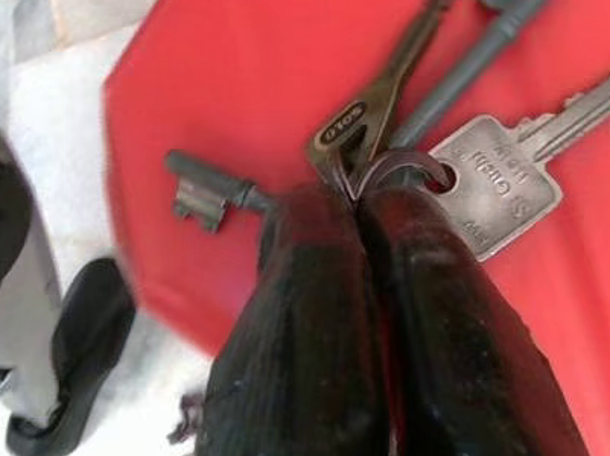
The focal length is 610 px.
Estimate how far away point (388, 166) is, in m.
0.114
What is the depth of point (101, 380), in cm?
56.9
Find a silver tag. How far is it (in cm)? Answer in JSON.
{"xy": [501, 195], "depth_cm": 11.4}
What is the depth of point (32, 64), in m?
0.655
